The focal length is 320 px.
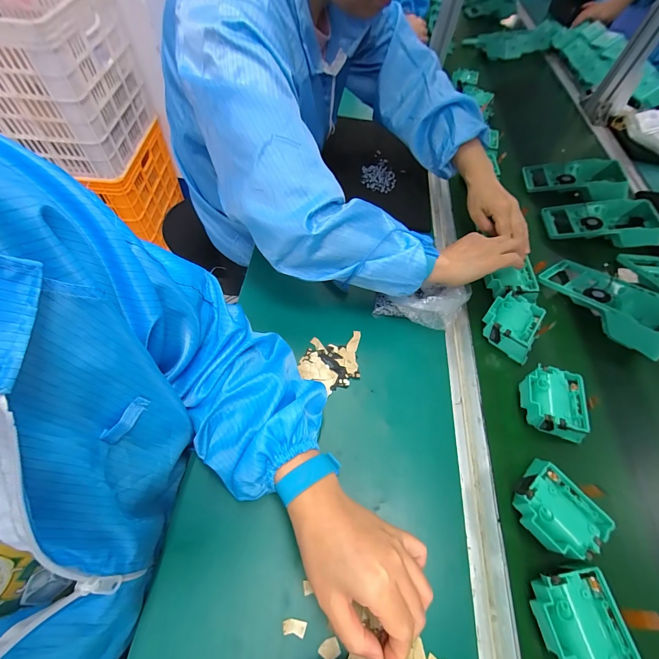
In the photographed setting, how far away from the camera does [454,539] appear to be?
32.3cm

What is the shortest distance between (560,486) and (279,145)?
1.528ft

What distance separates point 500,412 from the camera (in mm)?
421

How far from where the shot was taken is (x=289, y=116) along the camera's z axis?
0.359 meters

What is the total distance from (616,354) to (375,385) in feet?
1.258

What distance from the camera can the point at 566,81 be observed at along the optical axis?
1.112m

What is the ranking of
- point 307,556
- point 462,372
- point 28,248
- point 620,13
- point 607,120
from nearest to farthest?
point 28,248
point 307,556
point 462,372
point 607,120
point 620,13

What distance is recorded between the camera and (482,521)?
334 mm

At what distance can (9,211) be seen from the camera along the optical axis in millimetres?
162

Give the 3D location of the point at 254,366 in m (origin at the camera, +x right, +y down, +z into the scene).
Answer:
(-0.082, 0.041, 0.345)

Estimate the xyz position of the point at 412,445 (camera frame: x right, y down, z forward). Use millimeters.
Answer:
(96, 135, 368)

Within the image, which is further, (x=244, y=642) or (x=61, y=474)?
(x=244, y=642)

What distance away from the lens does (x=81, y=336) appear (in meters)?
0.199

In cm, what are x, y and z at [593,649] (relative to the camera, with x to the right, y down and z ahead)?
(21.9, 26.7, 26.0)

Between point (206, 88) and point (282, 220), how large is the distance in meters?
0.176

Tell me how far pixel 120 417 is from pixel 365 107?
69.8cm

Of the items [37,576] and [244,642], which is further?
[244,642]

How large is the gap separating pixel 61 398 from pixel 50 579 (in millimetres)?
117

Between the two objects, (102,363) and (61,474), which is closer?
(61,474)

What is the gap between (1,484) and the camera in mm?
148

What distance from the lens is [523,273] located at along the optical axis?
19.92 inches

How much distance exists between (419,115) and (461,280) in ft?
0.997

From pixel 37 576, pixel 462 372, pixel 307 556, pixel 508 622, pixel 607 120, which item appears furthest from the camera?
pixel 607 120
